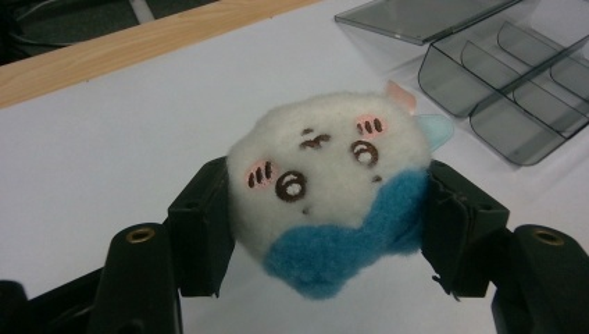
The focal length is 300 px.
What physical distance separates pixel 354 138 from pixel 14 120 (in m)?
0.319

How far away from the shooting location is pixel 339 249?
0.071 metres

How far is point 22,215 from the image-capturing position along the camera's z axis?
213mm

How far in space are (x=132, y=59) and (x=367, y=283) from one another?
0.331 metres

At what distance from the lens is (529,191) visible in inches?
9.03

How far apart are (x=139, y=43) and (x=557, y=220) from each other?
0.434m

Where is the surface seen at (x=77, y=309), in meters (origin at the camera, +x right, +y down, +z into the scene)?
(-0.043, 0.028, 0.059)

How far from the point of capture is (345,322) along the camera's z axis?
0.179m

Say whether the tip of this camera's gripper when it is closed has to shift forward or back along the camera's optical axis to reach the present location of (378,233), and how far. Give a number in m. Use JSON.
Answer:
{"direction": "back", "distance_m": 0.041}

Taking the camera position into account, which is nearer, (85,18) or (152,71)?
(152,71)

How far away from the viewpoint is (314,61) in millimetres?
306

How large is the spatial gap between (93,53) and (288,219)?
375 millimetres

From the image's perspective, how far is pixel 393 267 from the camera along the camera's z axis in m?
0.197

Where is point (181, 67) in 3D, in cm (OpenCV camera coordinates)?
(-11.3, -9.9, 29.8)

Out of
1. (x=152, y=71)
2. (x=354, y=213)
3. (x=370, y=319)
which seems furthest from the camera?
(x=152, y=71)

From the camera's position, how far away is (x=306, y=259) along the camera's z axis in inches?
2.85

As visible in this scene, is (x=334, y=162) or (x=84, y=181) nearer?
(x=334, y=162)

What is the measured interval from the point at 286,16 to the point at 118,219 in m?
0.277

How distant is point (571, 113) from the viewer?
27.1cm

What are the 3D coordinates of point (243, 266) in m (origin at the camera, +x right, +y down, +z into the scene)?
(-0.033, 0.064, 0.196)

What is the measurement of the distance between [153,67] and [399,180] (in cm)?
29.7

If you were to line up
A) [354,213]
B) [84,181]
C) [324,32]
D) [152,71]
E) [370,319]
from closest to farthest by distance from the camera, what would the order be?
[354,213] < [370,319] < [84,181] < [152,71] < [324,32]

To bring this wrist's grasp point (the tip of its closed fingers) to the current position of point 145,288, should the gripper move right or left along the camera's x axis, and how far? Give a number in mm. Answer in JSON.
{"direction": "left", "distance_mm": 35}

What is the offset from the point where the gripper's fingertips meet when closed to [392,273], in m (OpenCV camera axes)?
(0.054, 0.061, 0.081)

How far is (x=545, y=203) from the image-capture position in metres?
0.224

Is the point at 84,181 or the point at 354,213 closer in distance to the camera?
the point at 354,213

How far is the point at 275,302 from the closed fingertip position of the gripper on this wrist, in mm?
105
